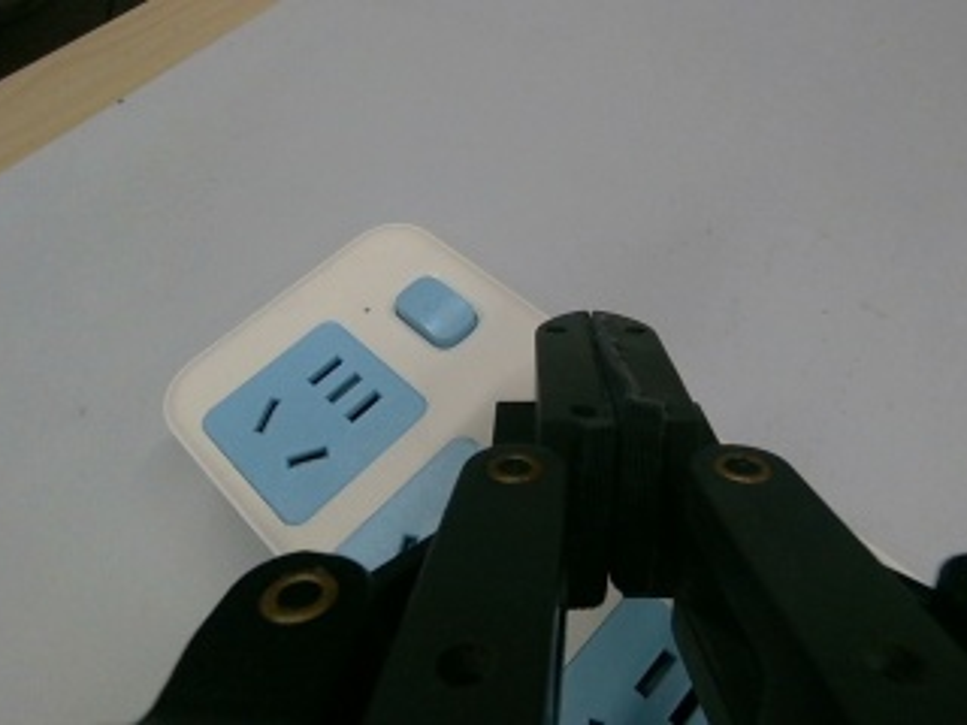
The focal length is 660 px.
Compute the depth of the small blue button in camera coordinates. In m, please.
0.139 m
How wide is the small blue button, for grasping purposes? In m, please.
0.011 m
